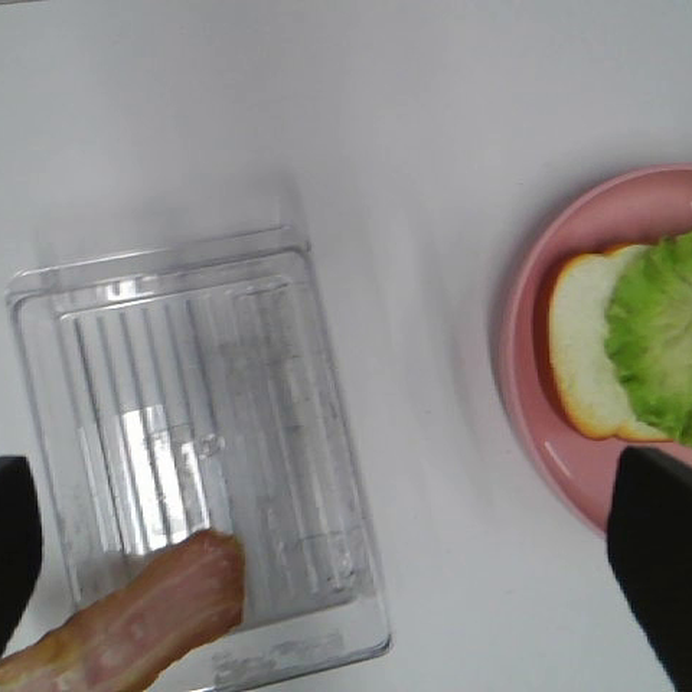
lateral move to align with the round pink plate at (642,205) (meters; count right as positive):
0.174
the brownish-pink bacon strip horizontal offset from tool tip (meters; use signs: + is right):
-0.064
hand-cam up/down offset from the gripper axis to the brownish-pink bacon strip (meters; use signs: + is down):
0.177
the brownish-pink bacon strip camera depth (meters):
0.342
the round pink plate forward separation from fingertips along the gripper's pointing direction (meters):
0.274
